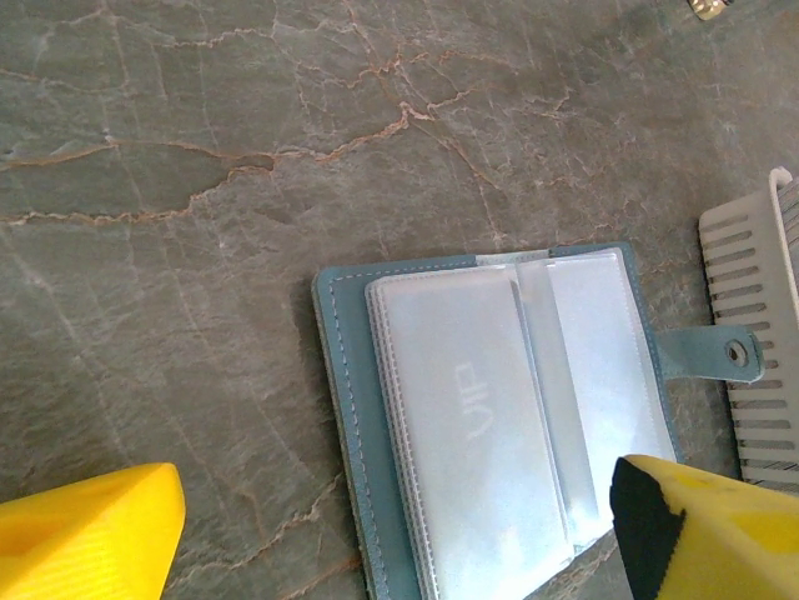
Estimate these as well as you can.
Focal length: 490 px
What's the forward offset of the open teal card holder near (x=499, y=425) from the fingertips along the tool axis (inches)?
1.7 inches

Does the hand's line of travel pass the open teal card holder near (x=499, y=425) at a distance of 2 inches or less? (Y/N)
Y

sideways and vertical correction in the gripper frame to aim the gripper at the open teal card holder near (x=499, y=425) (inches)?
right by 1.1 inches and down by 0.9 inches

